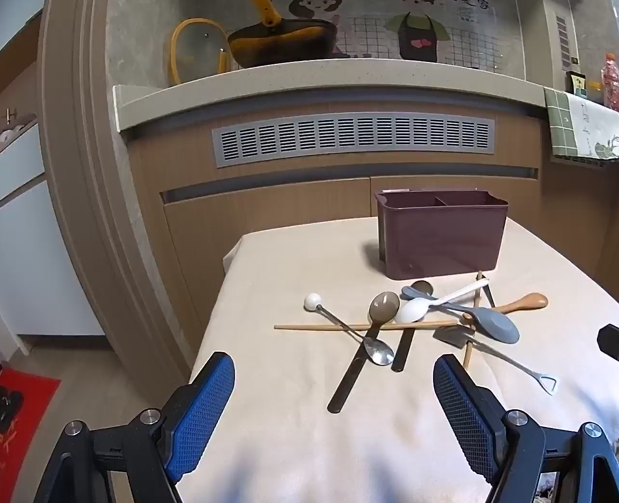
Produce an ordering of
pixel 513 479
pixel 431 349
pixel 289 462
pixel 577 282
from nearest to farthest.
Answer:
pixel 513 479, pixel 289 462, pixel 431 349, pixel 577 282

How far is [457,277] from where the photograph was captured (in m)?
0.382

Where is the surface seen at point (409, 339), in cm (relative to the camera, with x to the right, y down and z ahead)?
(10.5, 9.2, 28.9)

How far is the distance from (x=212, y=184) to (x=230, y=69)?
0.480m

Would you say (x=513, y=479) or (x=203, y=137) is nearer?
(x=513, y=479)

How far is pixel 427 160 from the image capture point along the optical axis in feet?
1.831

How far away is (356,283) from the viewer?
400 mm

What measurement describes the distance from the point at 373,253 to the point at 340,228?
12.0 cm

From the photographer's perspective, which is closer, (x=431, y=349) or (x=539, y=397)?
(x=539, y=397)

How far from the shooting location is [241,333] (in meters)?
0.331

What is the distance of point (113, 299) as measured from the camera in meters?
0.538

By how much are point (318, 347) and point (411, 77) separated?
0.497 metres

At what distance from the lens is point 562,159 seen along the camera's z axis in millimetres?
532

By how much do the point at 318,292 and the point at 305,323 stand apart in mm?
64

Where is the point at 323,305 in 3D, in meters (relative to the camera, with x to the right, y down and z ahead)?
(0.017, 0.067, 0.363)

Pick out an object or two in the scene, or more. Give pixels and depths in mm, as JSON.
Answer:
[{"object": "maroon holder", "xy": [442, 239], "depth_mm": 364}, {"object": "cloth-covered table", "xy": [284, 431], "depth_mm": 209}]

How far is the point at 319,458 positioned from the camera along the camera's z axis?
183 mm

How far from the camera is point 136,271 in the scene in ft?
1.778
